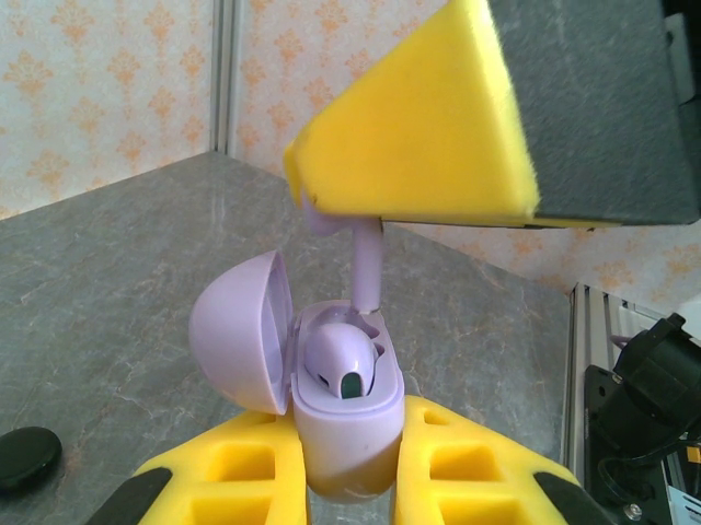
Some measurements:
viewer distance to the open lavender charging case @ 346,422 = 6.6 cm.
viewer distance to point 179,111 = 77.7 cm.
viewer distance to point 562,336 = 57.8 cm.
viewer distance to point 503,482 = 6.0 cm.
